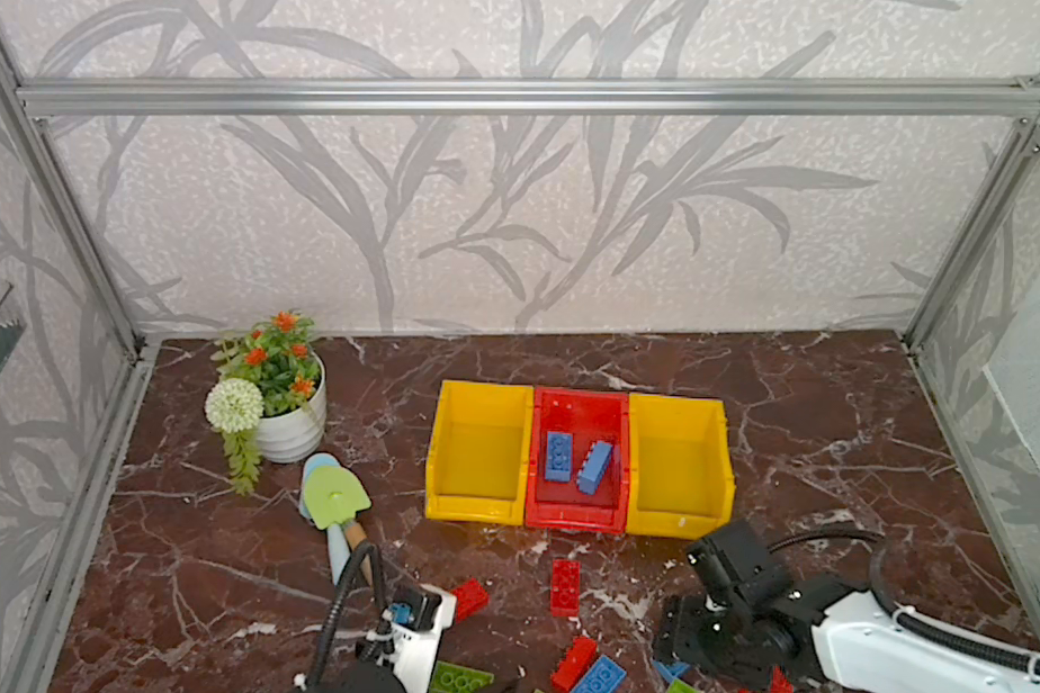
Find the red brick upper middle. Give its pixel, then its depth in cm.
(565, 573), 97.5 cm
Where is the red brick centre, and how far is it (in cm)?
(583, 651), 90.7 cm
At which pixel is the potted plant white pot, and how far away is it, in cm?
(266, 404), 98.1 cm
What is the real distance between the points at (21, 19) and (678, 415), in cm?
88.0
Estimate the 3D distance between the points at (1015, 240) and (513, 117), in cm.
66.1
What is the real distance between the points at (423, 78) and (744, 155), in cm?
41.3
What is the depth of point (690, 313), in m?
1.25
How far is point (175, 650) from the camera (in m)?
0.92
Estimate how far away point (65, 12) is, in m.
0.90
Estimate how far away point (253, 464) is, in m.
0.97
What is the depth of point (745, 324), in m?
1.26
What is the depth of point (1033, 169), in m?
1.01
